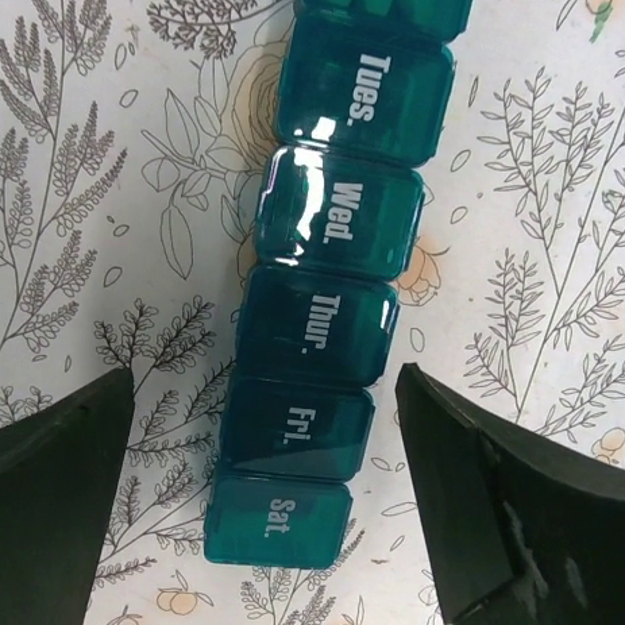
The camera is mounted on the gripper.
**What does the teal pill organiser @ (336, 213) measure across? (Unit: centimetres) Use a full sentence.**
The teal pill organiser @ (336, 213) measures 2.7 cm across.

**What is the longest measurement of the teal pill organiser @ (336, 213)? (Unit: centimetres) Use a full sentence.**
The overall length of the teal pill organiser @ (336, 213) works out to 3.9 cm.

